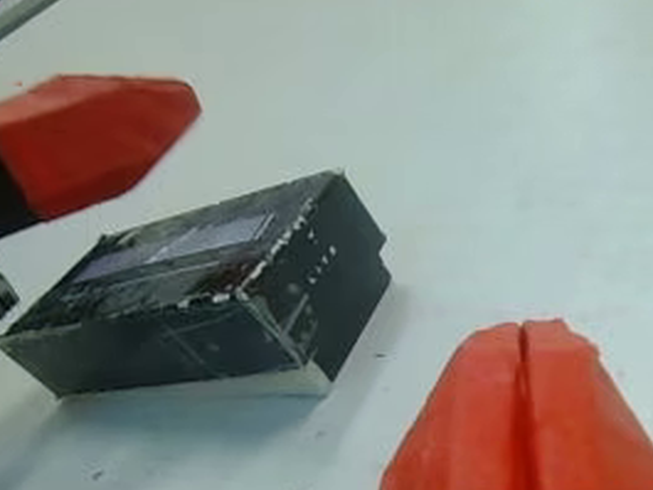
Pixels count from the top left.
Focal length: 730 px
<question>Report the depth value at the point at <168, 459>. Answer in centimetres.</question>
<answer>Roughly 21.3 cm from the viewpoint.</answer>
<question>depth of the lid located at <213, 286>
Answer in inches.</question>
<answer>That's 7.9 in.</answer>
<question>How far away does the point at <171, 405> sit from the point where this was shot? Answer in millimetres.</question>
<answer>235 mm, roughly.</answer>
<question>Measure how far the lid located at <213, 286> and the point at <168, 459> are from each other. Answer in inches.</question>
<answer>They're about 2.0 in apart.</answer>
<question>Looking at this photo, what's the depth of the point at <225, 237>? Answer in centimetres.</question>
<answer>Approximately 22.4 cm.</answer>
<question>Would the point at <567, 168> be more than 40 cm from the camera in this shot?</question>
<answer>no</answer>
